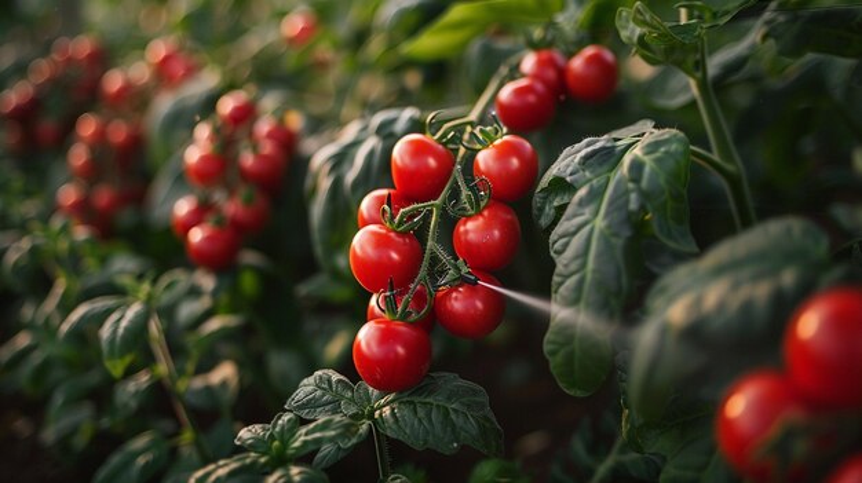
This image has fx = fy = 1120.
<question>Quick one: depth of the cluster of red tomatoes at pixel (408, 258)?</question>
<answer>Roughly 15.9 in from the viewpoint.</answer>
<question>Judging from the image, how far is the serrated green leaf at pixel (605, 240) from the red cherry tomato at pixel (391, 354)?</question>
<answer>3.4 in</answer>
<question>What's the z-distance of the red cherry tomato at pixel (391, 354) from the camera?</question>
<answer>15.5 in.</answer>
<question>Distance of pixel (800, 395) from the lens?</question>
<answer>11.9 in, roughly.</answer>
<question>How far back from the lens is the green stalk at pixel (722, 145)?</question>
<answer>Roughly 18.0 in.</answer>
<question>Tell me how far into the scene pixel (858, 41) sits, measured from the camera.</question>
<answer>The camera is 18.2 in from pixel (858, 41).</answer>
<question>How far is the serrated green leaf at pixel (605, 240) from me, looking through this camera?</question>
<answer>About 14.3 in from the camera.</answer>
